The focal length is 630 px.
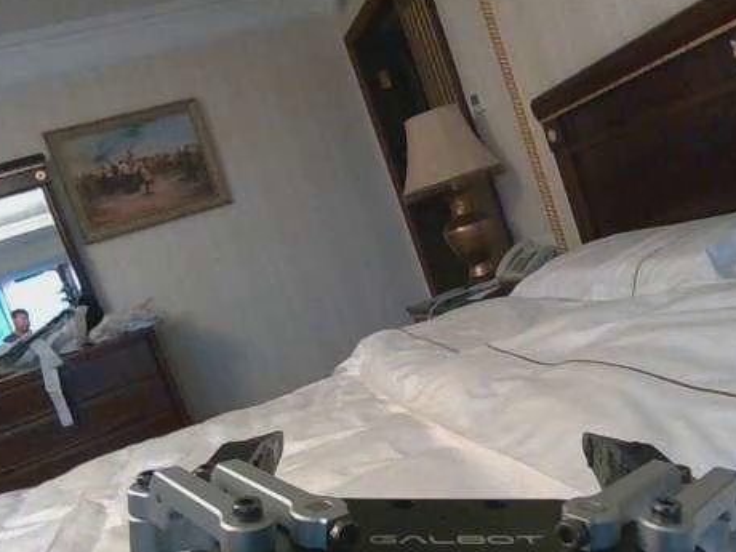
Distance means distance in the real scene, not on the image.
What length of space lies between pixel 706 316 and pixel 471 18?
6.682ft

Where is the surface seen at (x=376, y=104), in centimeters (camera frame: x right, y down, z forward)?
(5.7, -102.4, 380.6)

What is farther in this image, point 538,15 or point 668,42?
point 538,15

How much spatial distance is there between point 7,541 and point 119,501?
0.767 ft

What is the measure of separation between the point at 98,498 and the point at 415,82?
119.75 inches

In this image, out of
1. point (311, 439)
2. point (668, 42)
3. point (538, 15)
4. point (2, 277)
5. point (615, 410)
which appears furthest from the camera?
point (2, 277)

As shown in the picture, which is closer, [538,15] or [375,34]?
[538,15]

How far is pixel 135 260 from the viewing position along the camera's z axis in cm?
352.0

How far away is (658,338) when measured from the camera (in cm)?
76.3

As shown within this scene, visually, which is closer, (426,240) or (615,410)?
(615,410)

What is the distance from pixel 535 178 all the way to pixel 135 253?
222.6cm

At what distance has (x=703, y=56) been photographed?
1499 mm

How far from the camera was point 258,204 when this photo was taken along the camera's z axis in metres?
3.71

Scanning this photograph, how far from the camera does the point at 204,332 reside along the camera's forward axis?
3.60 metres

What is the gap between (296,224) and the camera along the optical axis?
377.1 centimetres

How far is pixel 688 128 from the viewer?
1612 mm

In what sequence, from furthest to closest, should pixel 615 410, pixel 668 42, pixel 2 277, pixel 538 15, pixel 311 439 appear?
pixel 2 277, pixel 538 15, pixel 668 42, pixel 311 439, pixel 615 410

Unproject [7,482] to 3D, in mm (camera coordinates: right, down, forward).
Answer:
(-1622, 933, 2860)

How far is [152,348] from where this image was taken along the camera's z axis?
305.2cm

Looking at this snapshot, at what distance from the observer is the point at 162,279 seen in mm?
3554

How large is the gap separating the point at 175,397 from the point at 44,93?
5.835 ft

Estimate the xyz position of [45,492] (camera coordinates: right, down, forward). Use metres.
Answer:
(-0.756, 0.509, 1.486)

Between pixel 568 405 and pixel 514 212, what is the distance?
2.10 metres
